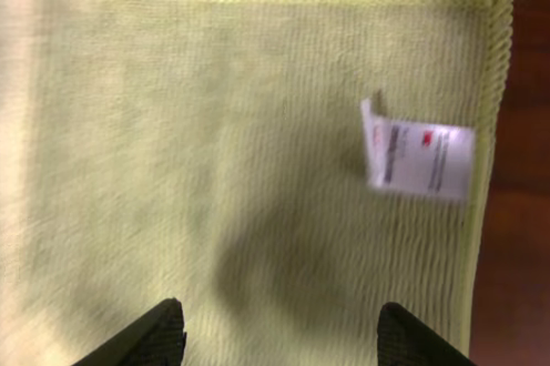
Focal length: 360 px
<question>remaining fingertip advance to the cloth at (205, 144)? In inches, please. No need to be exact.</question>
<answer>2</answer>
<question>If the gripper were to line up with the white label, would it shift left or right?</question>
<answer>right</answer>
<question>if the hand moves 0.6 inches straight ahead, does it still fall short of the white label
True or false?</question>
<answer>True.</answer>
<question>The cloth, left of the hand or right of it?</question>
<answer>left</answer>
